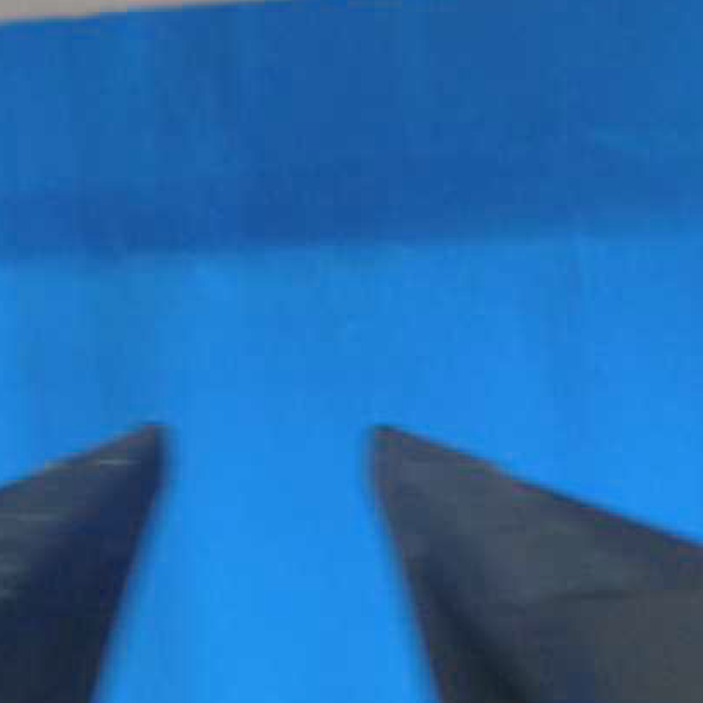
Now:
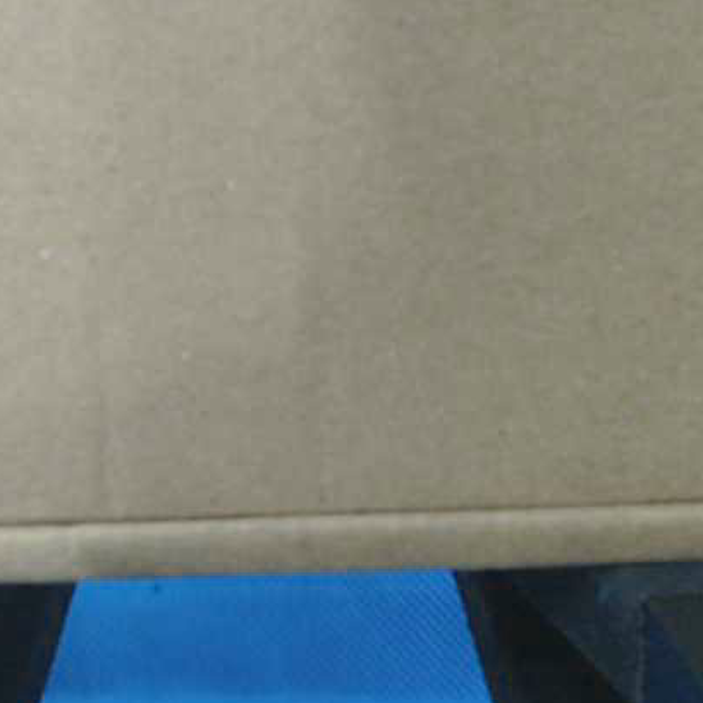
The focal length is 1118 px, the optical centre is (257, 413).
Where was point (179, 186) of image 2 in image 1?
out of view
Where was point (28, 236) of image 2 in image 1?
out of view
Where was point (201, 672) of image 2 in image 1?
[273, 234]
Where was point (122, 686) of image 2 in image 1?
[206, 249]
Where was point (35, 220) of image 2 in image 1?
out of view
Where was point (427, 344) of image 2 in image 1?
out of view
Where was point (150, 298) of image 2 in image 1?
out of view
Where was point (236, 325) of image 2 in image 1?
out of view
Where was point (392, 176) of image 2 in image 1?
out of view
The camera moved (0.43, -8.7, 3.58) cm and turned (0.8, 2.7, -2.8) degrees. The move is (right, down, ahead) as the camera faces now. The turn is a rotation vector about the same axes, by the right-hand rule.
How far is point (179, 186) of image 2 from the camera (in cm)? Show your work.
Same point in image 1: out of view, so can't triangulate
Estimated depth ≈ 7.9 cm
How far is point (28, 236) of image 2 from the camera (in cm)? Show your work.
Same point in image 1: out of view, so can't triangulate
Estimated depth ≈ 8.1 cm
